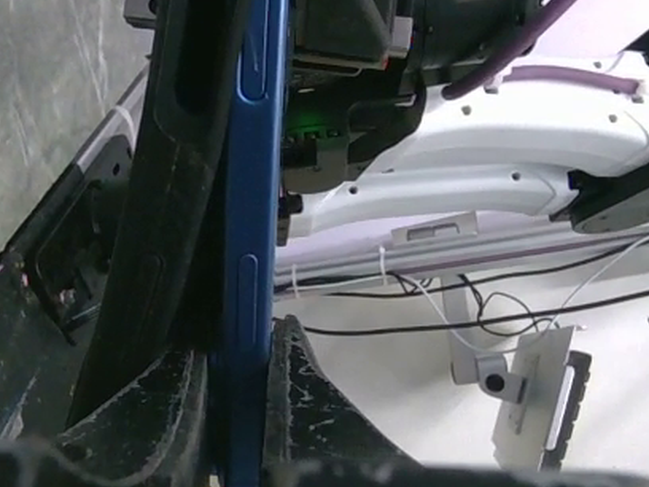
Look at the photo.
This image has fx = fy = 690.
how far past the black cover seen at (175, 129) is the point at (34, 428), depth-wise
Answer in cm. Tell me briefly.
Looks like 27.3 centimeters.
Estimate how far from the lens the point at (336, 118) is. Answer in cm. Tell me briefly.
Around 30.7 centimeters.
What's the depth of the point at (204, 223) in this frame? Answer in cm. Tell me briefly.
11.1 centimeters.
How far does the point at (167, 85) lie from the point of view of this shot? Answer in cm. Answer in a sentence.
The point at (167, 85) sits about 10.0 centimeters away.
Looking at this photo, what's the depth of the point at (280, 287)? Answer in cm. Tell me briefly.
About 82.9 centimeters.
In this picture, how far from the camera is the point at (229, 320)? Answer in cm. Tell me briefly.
Estimated at 11.1 centimeters.
